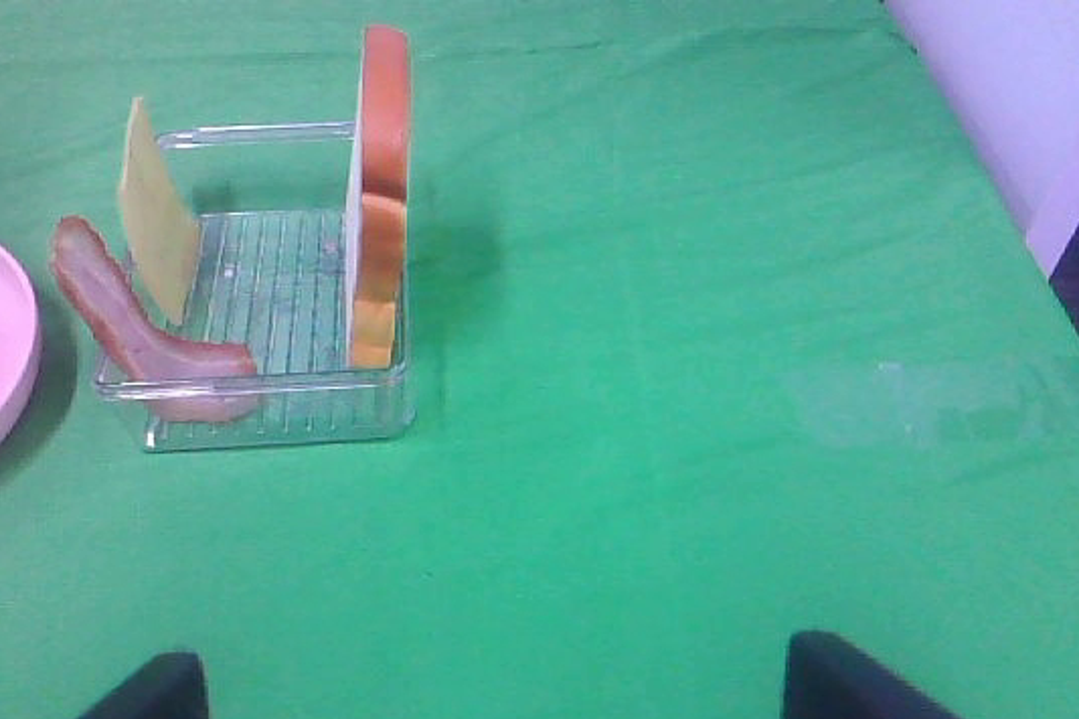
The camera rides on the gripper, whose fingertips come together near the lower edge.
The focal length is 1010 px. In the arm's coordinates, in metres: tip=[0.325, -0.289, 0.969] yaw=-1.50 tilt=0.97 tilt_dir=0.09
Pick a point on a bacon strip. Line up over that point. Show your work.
Bacon strip: pixel (148, 353)
Where the gripper would land: below the picture
Error right in the picture ~ -0.149 m
Error up in the picture ~ 0.254 m
Picture right, in the arm's axes = (cos(yaw), sin(yaw)) = (cos(-1.50), sin(-1.50)) = (0.071, -0.997)
Picture up, in the arm's axes = (-sin(yaw), cos(yaw)) = (0.997, 0.071)
Move = error right * picture right + error up * picture up = -0.149 * (0.071, -0.997) + 0.254 * (0.997, 0.071) = (0.243, 0.167) m
New position = tip + move = (0.325, -0.289) + (0.243, 0.167) = (0.568, -0.122) m
Distance to move = sqrt(0.243**2 + 0.167**2) = 0.295 m
Lined up before moving (within 0.02 m)? 0.295 >= 0.02, so no
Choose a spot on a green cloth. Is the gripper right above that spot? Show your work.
Green cloth: pixel (756, 375)
Where the gripper would land: below the picture
Error right in the picture ~ 0.133 m
Error up in the picture ~ 0.263 m
Picture right, in the arm's axes = (cos(yaw), sin(yaw)) = (cos(-1.50), sin(-1.50)) = (0.071, -0.997)
Picture up, in the arm's axes = (-sin(yaw), cos(yaw)) = (0.997, 0.071)
Move = error right * picture right + error up * picture up = 0.133 * (0.071, -0.997) + 0.263 * (0.997, 0.071) = (0.272, -0.114) m
New position = tip + move = (0.325, -0.289) + (0.272, -0.114) = (0.597, -0.403) m
Distance to move = sqrt(0.272**2 + (-0.114)**2) = 0.295 m
Lined up (within 0.02 m)? 0.295 >= 0.02, so no
